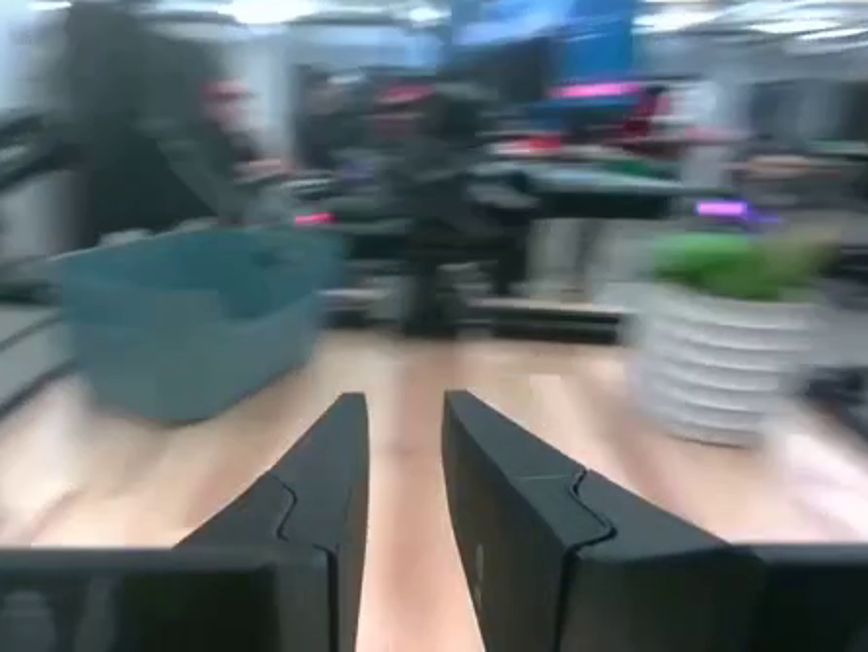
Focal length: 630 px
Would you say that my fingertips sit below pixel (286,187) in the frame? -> Yes.
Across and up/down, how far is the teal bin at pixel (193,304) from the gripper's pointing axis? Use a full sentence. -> The in-plane displacement from the gripper axis to the teal bin at pixel (193,304) amounts to 128 mm to the left and 113 mm down.
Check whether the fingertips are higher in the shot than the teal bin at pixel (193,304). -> No.
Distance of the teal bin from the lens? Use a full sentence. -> The camera sees the teal bin at a depth of 483 mm.
